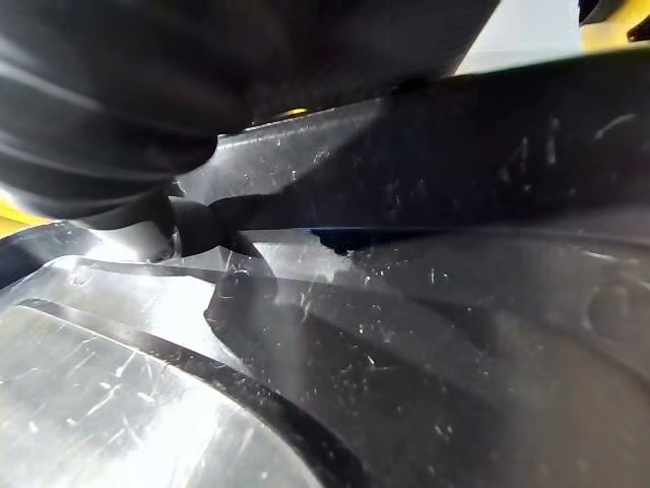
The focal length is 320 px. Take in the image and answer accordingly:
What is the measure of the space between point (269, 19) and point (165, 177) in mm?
51

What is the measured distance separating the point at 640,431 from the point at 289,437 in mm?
126

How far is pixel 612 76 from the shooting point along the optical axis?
77 mm

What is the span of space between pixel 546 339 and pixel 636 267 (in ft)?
0.11

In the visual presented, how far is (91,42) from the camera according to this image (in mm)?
61

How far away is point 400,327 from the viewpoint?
0.12 metres

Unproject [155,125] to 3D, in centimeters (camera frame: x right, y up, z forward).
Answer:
(-3.8, 3.3, 8.0)

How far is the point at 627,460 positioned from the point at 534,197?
0.322ft

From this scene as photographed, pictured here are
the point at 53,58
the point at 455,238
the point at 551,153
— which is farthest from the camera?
the point at 455,238

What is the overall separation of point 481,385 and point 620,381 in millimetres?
37

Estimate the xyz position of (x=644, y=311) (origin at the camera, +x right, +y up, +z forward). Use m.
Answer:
(0.098, -0.015, 0.093)

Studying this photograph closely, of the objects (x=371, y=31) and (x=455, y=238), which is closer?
(x=371, y=31)

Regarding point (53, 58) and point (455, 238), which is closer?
point (53, 58)

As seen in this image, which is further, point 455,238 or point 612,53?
point 455,238

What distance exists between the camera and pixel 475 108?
0.10 meters

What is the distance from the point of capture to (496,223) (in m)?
0.11

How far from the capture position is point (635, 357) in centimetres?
8.9

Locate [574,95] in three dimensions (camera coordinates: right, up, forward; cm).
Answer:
(6.9, 4.3, 8.3)

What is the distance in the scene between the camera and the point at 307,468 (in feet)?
0.32

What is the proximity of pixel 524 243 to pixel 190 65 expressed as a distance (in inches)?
4.64

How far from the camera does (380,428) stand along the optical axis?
111 millimetres

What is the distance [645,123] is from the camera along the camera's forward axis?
0.08 m

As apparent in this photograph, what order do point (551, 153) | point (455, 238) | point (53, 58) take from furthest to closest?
point (455, 238), point (551, 153), point (53, 58)
